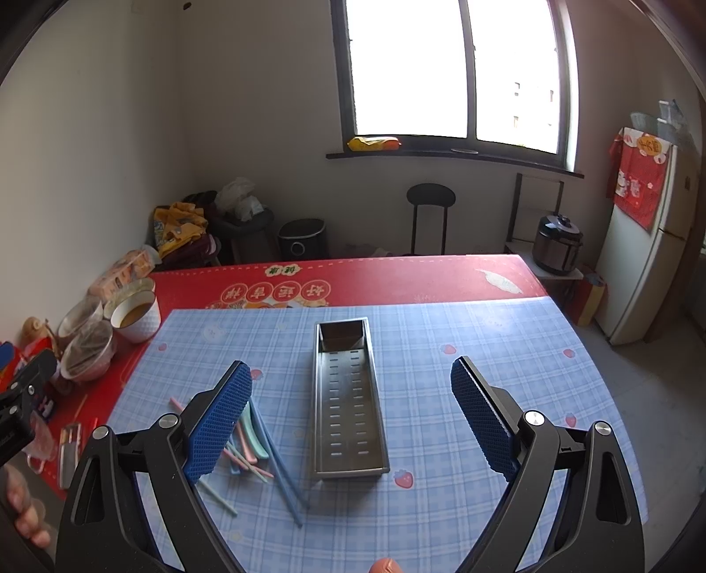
In the real scene, the surface at (222, 194) and the surface at (456, 96) are separated by 1319 millimetres, point to point.
The photo places the surface at (222, 194) at a depth of 1144 millimetres.
The distance between the lens and the surface at (325, 416) is 381 millimetres.
The direct distance between the surface at (170, 159) and the surface at (285, 430) works out to 1364 millimetres.
The z-distance from the camera to the surface at (285, 430) is 364 millimetres.
Going straight from the surface at (561, 193) to the surface at (325, 416) covers 1748 millimetres.
The camera sees the surface at (170, 159) at a depth of 1039 millimetres.
